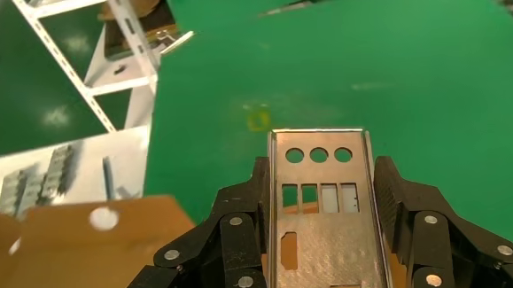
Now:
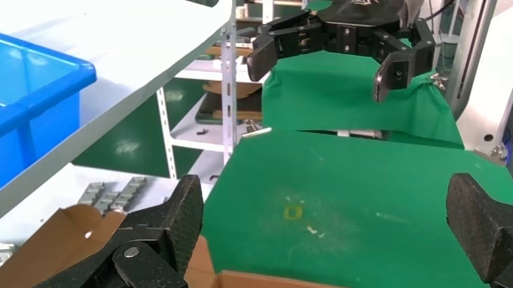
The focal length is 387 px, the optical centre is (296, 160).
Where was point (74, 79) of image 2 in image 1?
out of view
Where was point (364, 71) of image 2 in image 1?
out of view
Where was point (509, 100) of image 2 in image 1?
out of view
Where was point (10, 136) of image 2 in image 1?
out of view
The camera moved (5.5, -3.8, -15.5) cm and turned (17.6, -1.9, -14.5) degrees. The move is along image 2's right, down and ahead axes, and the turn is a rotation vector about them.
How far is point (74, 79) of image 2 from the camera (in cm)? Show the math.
Same point in image 1: out of view, so can't triangulate
Depth by eye ≈ 32.3 cm
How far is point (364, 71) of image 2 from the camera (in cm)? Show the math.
Same point in image 1: out of view, so can't triangulate
Depth by eye ≈ 133.4 cm
